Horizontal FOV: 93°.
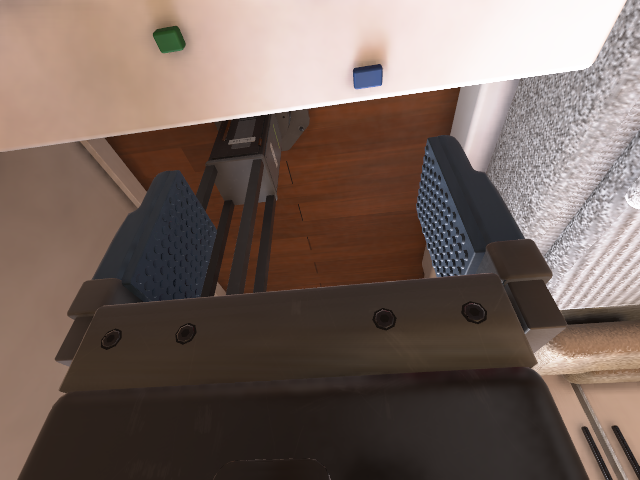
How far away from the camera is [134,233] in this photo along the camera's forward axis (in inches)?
3.87

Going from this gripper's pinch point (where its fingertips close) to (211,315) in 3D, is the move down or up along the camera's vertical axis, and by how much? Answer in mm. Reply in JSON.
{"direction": "down", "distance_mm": 38}

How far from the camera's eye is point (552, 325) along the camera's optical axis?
64 millimetres

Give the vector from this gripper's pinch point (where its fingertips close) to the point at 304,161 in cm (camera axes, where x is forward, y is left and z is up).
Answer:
(127.4, 6.6, 34.2)

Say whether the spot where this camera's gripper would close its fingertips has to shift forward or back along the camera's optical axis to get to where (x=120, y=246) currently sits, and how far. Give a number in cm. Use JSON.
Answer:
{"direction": "back", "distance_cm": 3.4}

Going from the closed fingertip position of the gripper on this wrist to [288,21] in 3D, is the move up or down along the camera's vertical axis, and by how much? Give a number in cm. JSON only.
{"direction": "up", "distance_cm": 21.0}

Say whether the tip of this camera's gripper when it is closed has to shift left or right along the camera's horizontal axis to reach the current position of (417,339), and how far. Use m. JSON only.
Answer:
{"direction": "right", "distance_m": 0.025}

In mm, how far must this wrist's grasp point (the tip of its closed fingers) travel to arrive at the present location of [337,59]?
290

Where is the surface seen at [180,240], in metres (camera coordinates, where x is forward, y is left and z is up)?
(0.115, 0.053, 0.000)

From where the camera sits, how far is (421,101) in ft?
3.900

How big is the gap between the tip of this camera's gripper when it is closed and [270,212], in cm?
77.8

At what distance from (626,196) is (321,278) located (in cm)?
173.9

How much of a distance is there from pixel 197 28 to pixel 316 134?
1.004 meters

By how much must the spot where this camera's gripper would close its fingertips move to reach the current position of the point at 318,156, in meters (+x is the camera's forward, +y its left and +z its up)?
(1.253, 0.001, 0.360)

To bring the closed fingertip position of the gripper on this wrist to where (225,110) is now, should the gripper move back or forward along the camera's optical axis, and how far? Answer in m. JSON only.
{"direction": "forward", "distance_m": 0.266}

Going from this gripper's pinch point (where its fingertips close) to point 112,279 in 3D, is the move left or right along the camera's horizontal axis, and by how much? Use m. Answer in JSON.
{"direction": "left", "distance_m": 0.054}

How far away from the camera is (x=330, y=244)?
1.897 m

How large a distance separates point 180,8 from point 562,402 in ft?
6.286

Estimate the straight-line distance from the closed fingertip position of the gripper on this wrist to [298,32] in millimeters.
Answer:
285

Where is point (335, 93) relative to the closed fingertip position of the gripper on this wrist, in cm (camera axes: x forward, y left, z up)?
(25.0, -2.5, 16.3)
